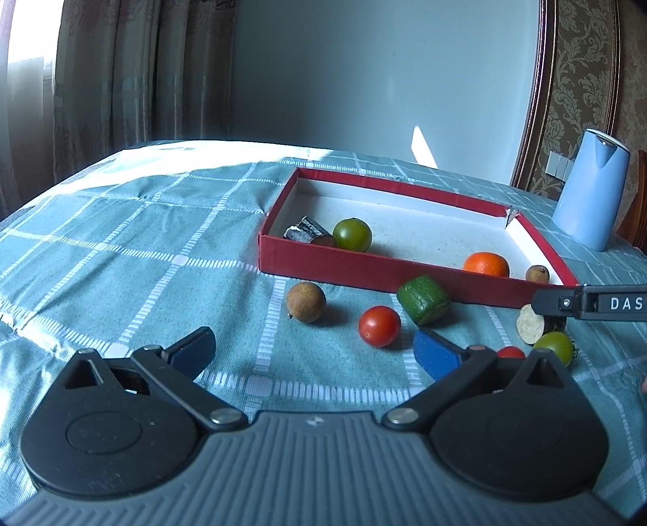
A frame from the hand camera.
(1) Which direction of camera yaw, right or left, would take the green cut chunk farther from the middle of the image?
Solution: left
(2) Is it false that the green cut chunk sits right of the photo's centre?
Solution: no
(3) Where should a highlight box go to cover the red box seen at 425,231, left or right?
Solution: right
